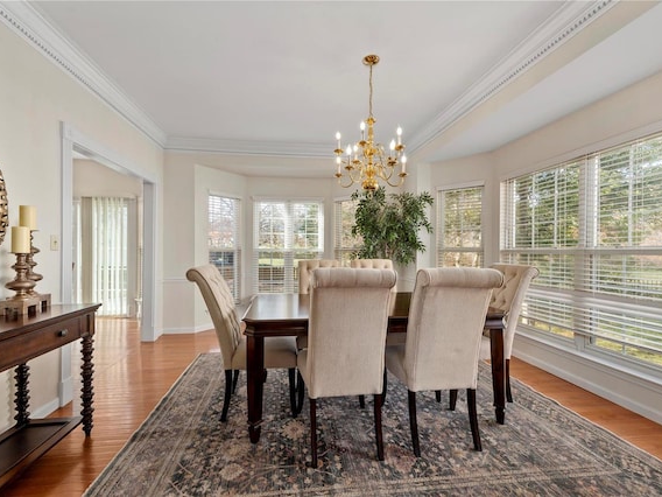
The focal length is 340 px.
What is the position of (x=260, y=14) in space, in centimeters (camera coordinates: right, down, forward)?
(-46, -152, 221)

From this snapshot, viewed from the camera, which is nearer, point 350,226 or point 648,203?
point 648,203

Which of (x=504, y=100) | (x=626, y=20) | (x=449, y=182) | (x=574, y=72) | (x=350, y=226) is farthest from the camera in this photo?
(x=350, y=226)

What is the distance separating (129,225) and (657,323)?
21.4 feet

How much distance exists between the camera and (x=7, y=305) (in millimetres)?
1768

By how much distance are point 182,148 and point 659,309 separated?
5.23 m

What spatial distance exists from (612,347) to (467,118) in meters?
2.42

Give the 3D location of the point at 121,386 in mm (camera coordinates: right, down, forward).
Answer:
(-1802, 1188, 2881)

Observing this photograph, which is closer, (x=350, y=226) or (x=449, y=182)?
(x=449, y=182)

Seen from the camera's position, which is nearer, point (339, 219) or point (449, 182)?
point (449, 182)

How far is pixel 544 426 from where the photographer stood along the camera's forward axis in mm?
2298

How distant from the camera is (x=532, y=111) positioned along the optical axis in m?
3.08

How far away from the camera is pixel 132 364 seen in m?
3.42

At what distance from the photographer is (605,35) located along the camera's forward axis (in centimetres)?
205

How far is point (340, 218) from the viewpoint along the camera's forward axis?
5.66 m

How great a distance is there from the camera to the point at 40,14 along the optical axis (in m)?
2.18

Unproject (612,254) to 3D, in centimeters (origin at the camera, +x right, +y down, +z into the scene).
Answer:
(229, 5, 283)

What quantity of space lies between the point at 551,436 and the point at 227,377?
2.12 metres

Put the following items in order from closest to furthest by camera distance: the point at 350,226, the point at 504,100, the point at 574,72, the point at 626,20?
the point at 626,20
the point at 574,72
the point at 504,100
the point at 350,226

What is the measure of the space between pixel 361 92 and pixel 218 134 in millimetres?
2175

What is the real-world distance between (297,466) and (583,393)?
2482 mm

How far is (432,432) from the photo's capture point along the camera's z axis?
7.29 feet

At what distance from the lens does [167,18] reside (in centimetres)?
223
